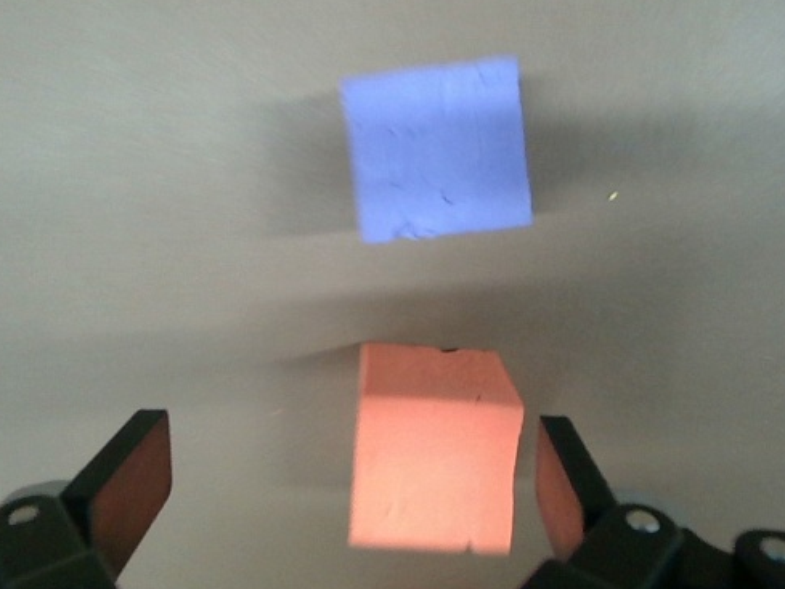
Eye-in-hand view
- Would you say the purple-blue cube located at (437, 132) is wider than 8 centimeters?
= Nope
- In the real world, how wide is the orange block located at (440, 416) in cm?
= 6.2
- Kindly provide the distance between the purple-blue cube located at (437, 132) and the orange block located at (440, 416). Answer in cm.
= 10.6
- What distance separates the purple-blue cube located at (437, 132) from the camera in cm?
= 21.8
